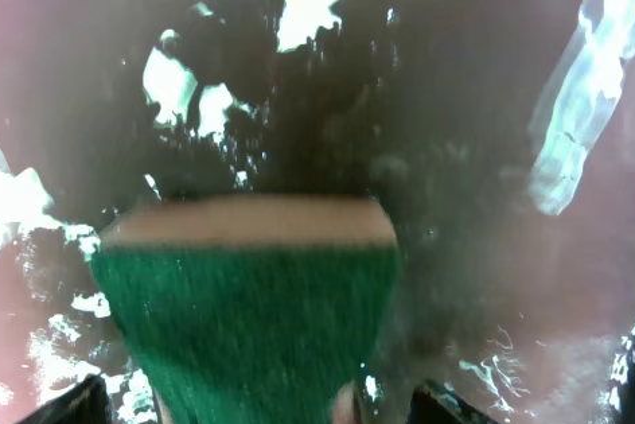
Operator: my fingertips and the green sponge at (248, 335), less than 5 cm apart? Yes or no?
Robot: yes
